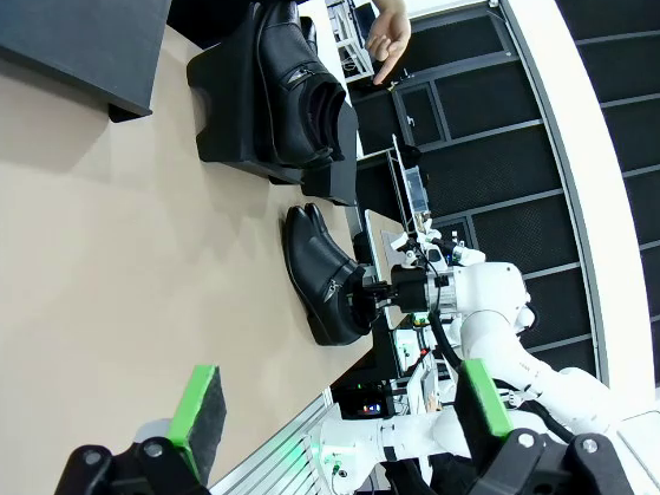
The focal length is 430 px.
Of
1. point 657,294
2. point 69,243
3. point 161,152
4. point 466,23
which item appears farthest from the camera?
point 466,23

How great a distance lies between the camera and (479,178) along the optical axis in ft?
15.806

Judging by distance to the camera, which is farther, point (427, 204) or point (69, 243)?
point (427, 204)

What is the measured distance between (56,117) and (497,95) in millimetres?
5236

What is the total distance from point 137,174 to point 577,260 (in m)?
4.968

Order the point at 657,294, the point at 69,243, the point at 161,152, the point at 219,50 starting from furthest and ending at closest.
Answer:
the point at 657,294, the point at 219,50, the point at 161,152, the point at 69,243

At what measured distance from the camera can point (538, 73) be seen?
14.054 feet

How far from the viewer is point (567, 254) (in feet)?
14.423

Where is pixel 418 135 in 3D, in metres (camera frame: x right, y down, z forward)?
(1.089, -1.391, 5.099)

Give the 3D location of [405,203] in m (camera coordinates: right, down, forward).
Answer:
(0.878, -0.511, 4.920)

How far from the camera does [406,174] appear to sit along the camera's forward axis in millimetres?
4981

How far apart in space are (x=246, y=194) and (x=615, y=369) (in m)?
4.881

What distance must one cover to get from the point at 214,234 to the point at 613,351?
4879 millimetres

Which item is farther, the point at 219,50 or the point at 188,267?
the point at 219,50

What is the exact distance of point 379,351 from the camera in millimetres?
2039

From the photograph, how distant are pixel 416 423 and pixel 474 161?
443.3cm

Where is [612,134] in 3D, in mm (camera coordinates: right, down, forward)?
(3156, -1290, 3959)

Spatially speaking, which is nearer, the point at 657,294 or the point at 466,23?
the point at 657,294

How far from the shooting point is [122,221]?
393mm

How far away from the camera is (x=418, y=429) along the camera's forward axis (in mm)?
912

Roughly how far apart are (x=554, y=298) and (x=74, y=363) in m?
5.036

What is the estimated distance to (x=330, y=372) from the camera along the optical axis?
2.704ft

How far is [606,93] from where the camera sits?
3.954 meters
